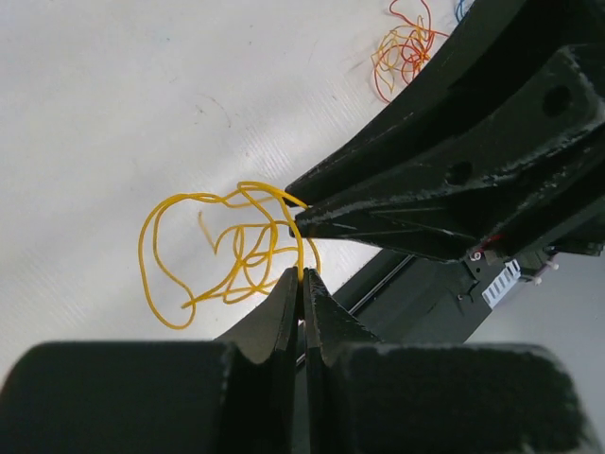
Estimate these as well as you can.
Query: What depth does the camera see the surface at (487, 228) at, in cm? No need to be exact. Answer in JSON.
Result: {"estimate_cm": 14}
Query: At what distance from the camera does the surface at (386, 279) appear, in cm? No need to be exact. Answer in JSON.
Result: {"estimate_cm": 43}
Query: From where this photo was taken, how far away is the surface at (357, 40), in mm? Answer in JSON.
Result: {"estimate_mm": 402}
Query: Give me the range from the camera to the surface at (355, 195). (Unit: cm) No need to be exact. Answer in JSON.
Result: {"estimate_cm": 15}
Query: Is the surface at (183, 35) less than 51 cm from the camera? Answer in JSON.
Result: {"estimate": true}
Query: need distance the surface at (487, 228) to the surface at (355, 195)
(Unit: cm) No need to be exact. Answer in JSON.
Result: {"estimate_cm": 5}
